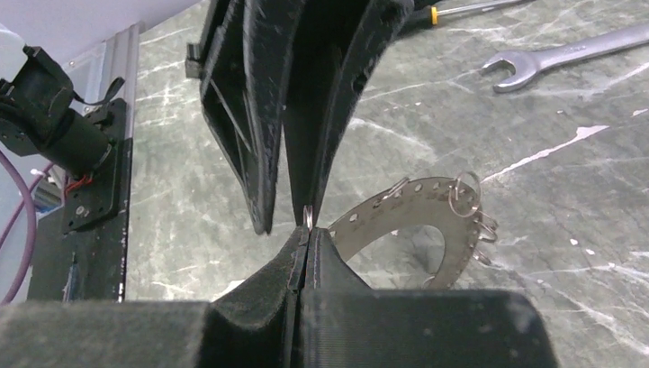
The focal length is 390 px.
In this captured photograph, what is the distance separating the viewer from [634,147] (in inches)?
10.70

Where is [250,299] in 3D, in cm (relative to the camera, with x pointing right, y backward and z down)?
(-1.5, -7.8, 2.3)

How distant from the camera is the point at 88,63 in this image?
64.7cm

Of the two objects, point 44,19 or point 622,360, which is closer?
point 622,360

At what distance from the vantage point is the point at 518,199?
282 millimetres

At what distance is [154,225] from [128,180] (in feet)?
0.293

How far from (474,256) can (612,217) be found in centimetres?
9.2

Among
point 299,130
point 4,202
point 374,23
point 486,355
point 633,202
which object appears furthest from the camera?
point 4,202

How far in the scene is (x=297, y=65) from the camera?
0.608 ft

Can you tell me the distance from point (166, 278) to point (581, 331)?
32.6 centimetres

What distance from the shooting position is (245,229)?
14.03 inches

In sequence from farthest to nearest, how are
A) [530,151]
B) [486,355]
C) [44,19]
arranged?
[44,19]
[530,151]
[486,355]

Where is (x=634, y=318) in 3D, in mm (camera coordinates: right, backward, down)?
(180, -222, 78)

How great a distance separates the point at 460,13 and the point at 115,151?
1.390ft

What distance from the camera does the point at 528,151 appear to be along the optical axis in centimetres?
29.8

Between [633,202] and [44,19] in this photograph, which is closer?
[633,202]

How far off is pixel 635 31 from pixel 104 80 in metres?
0.653

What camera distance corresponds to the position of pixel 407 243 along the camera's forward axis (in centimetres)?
29.4

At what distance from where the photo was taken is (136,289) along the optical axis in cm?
36.5

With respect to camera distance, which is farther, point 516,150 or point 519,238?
point 516,150

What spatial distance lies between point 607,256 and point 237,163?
0.235 meters

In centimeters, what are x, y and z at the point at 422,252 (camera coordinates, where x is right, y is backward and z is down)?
(7.2, -28.7, 5.0)

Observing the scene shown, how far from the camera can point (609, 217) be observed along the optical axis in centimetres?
25.4
